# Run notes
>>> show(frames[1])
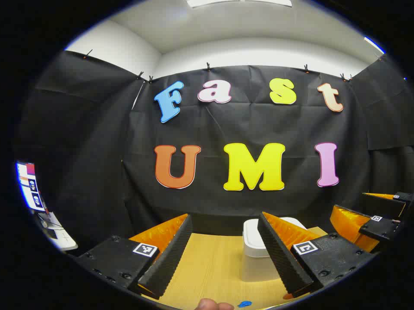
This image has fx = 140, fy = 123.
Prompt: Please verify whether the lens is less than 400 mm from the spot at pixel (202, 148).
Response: nope

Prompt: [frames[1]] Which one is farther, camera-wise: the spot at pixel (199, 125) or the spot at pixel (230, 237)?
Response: Of the spot at pixel (199, 125) and the spot at pixel (230, 237), the one with the larger depth is the spot at pixel (199, 125).

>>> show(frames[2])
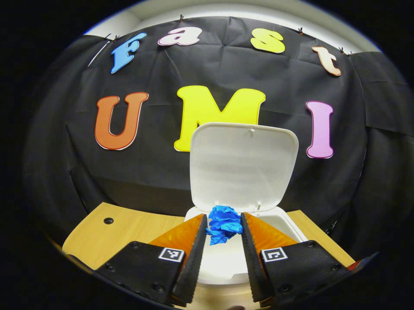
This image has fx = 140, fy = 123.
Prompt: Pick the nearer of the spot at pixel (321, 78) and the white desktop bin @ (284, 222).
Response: The nearer to the camera, of the spot at pixel (321, 78) and the white desktop bin @ (284, 222), is the white desktop bin @ (284, 222).

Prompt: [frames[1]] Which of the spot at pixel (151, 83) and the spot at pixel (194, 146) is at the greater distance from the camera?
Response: In terms of distance to the camera, between the spot at pixel (151, 83) and the spot at pixel (194, 146) the larger belongs to the spot at pixel (151, 83).

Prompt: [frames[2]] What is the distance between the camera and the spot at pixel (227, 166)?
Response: The estimated depth of the spot at pixel (227, 166) from the camera is 228 mm.

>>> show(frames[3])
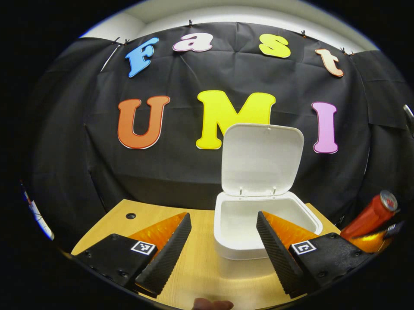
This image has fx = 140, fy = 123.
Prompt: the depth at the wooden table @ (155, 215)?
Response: The range from the camera to the wooden table @ (155, 215) is 572 mm.

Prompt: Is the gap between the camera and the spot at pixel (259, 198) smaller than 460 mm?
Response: yep

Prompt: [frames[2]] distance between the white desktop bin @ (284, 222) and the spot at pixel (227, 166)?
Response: Measured in 3D, the distance from the white desktop bin @ (284, 222) to the spot at pixel (227, 166) is 173 mm.

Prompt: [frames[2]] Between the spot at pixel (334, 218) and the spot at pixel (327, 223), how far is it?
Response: The distance separating the spot at pixel (327, 223) and the spot at pixel (334, 218) is roughly 62 mm.

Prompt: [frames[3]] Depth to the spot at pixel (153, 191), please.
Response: The camera's distance to the spot at pixel (153, 191) comes out to 644 mm.

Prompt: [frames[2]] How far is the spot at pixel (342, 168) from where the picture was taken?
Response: As far as I can tell, the spot at pixel (342, 168) is 466 mm from the camera.

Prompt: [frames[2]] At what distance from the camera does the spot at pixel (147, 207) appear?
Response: From the lens, the spot at pixel (147, 207) is about 574 mm away.

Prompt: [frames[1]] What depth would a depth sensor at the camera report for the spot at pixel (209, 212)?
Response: Measured from the camera, the spot at pixel (209, 212) is 679 mm away.

